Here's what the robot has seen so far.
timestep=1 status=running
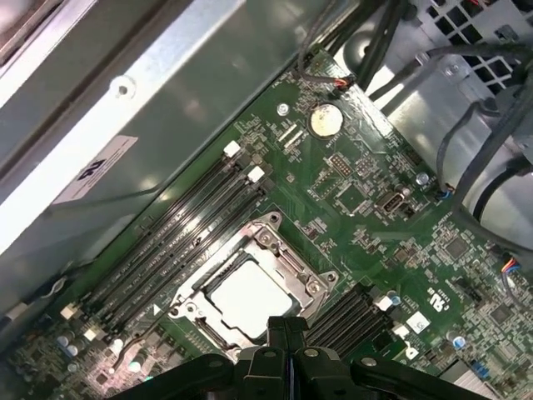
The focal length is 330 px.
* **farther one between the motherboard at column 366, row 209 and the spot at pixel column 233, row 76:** The motherboard at column 366, row 209.
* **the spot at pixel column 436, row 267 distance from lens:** 22.4 centimeters.
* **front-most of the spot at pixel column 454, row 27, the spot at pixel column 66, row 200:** The spot at pixel column 66, row 200.
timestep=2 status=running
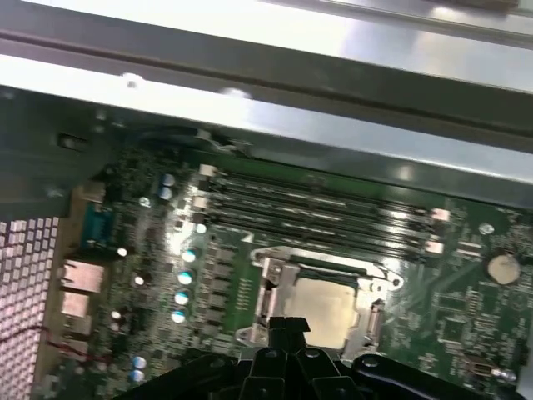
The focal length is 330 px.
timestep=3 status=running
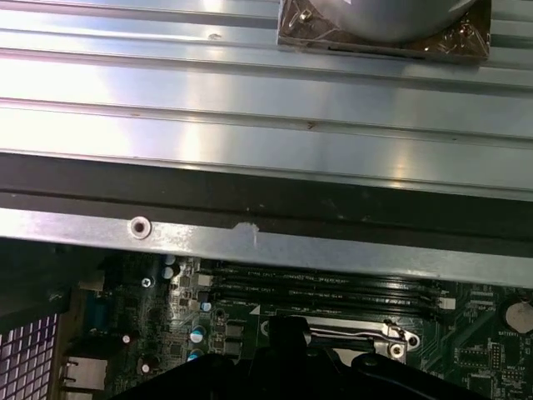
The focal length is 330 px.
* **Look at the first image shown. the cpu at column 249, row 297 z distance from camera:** 21.8 centimeters.
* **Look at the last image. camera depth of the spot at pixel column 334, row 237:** 7.1 centimeters.
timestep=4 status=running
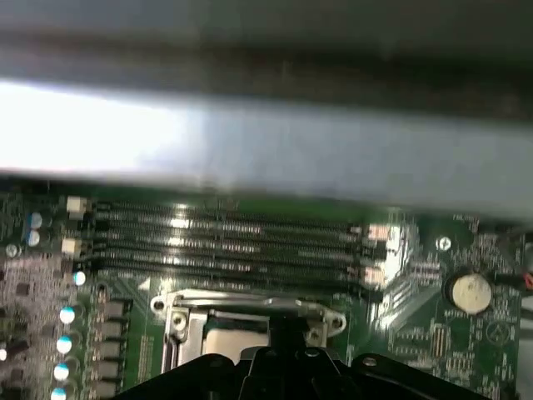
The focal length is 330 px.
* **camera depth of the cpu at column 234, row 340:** 16.7 centimeters.
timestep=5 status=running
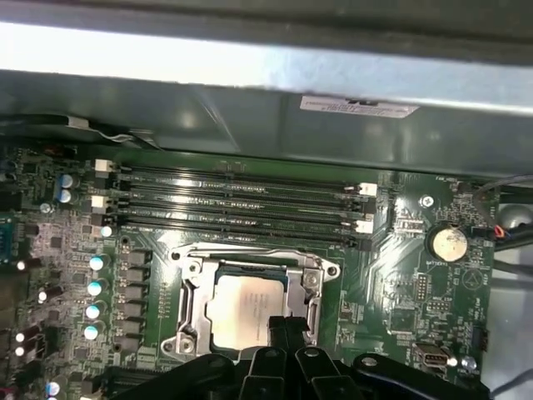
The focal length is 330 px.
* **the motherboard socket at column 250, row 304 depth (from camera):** 19.3 centimeters.
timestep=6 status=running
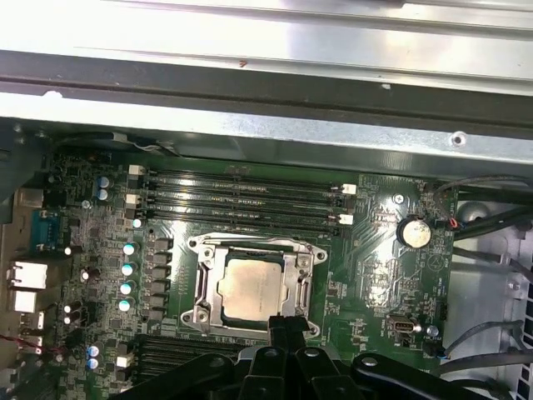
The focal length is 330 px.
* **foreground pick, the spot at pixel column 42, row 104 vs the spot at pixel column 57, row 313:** The spot at pixel column 42, row 104.
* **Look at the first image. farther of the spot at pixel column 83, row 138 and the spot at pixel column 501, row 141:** The spot at pixel column 501, row 141.
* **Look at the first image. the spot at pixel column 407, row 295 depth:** 22.7 centimeters.
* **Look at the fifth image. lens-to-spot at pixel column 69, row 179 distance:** 19.4 centimeters.
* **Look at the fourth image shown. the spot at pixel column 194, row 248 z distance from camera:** 17.5 centimeters.
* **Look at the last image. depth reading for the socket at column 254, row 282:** 23.8 centimeters.
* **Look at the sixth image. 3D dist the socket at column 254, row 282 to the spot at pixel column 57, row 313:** 15.1 centimeters.
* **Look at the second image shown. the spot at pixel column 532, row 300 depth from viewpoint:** 22.2 centimeters.
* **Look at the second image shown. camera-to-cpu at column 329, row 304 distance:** 21.7 centimeters.
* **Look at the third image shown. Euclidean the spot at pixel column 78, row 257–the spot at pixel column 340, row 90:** 20.9 centimeters.
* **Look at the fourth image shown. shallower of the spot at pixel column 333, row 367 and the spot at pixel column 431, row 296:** The spot at pixel column 333, row 367.
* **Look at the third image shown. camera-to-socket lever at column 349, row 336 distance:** 21.1 centimeters.
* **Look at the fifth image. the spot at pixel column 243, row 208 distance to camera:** 19.8 centimeters.
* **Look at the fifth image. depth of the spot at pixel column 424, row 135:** 11.3 centimeters.
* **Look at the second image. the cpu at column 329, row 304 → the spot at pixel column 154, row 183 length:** 14.3 centimeters.
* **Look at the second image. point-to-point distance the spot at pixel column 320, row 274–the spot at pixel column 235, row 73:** 17.1 centimeters.
